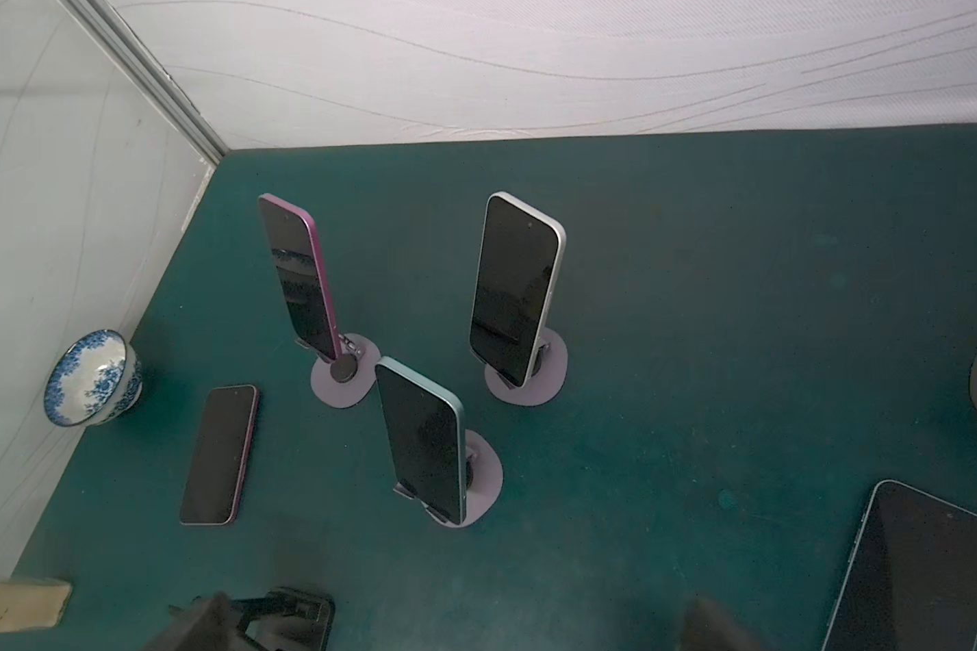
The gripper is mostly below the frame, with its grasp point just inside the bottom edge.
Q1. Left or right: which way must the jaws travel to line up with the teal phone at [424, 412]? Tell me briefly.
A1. My answer: left.

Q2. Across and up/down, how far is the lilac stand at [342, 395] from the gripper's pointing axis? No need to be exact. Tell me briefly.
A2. Go 12 cm to the left and 18 cm down.

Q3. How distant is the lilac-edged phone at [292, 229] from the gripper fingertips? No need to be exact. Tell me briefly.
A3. That's about 35 cm.

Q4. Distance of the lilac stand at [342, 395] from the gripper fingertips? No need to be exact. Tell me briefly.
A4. roughly 44 cm

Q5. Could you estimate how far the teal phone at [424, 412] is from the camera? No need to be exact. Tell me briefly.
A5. 31 cm or so.

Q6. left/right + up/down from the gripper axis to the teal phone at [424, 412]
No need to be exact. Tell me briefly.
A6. It's 2 cm to the left and 8 cm down.

